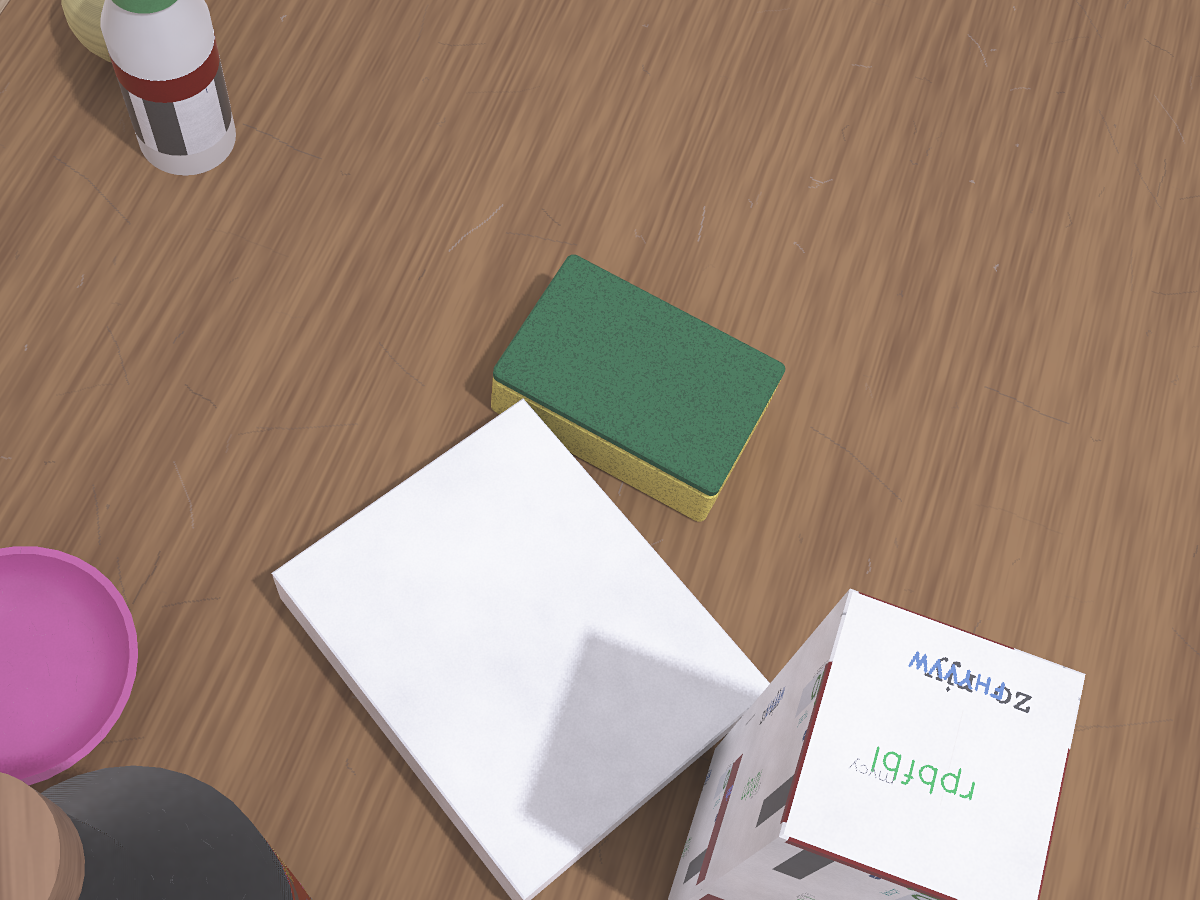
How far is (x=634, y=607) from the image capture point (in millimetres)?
534

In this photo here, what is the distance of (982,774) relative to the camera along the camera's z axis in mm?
348

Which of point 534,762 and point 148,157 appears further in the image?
point 148,157

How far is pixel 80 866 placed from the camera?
0.784 ft

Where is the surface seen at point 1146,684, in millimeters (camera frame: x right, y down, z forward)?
(224, 96, 577)

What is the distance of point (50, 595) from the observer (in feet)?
1.768

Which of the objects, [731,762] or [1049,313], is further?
[1049,313]

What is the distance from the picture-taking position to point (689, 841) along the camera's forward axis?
1.710 feet

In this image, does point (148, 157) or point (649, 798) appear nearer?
point (649, 798)

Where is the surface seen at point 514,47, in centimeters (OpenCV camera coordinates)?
(-4.1, -19.3, 67.5)

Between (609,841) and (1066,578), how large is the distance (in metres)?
0.223

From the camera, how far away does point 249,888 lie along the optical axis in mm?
324

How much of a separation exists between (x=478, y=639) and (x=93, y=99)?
316 millimetres

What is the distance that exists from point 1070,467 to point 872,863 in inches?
12.73

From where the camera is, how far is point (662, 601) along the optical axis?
53.6 centimetres

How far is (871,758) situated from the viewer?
34.7 cm

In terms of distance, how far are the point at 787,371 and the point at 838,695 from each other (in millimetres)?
284
